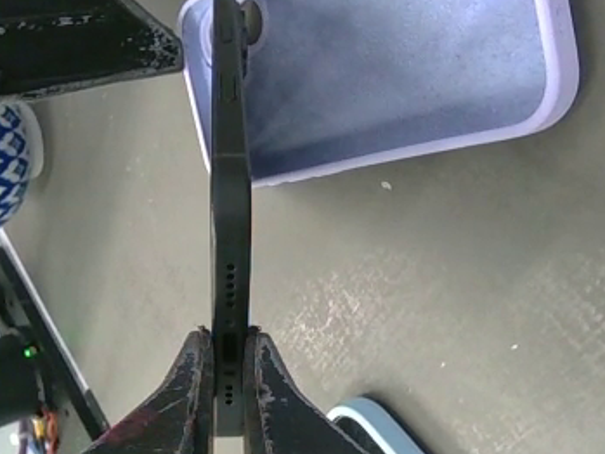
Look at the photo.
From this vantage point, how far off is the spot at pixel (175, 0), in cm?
roughly 28.6 centimeters
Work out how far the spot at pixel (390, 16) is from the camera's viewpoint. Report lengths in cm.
roughly 20.5 centimeters
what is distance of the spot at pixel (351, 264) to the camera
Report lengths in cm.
roughly 24.2 centimeters
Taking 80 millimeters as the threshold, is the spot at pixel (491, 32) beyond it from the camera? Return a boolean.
true
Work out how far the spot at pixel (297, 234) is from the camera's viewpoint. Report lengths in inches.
roughly 10.2 inches
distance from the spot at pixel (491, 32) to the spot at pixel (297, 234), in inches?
roughly 4.1 inches
